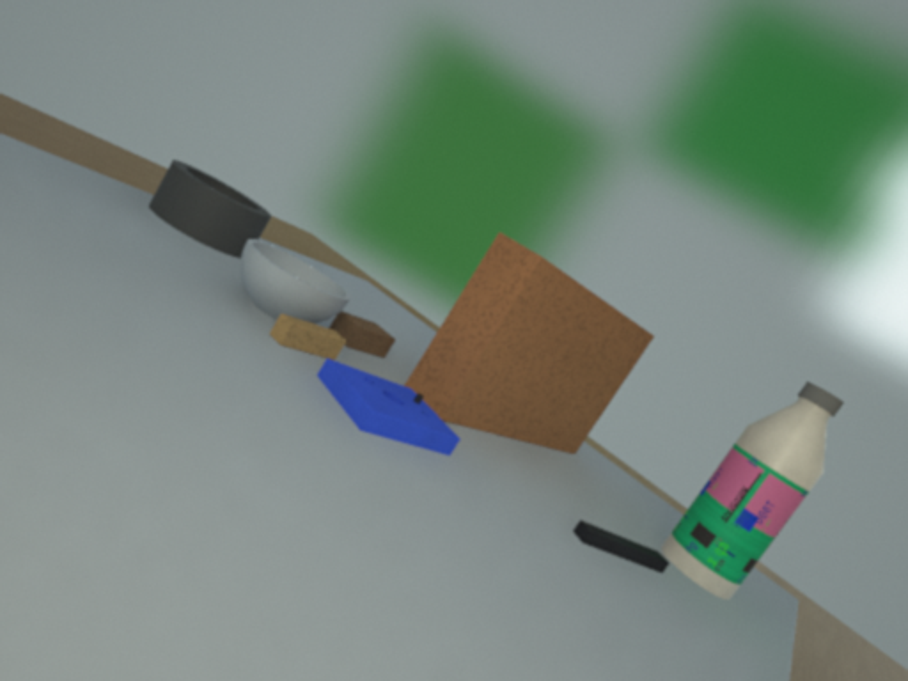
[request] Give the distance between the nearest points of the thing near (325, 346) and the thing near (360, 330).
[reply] 51 millimetres
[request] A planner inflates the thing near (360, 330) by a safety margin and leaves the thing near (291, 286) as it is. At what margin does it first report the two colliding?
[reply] 17 millimetres
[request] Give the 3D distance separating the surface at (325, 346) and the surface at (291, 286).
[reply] 51 millimetres
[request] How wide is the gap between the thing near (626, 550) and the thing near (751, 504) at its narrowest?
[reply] 42 millimetres
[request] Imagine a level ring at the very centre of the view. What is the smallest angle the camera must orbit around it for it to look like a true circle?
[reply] 82°
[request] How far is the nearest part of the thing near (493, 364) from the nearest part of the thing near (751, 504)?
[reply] 142 millimetres
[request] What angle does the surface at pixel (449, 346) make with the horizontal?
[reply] 90°
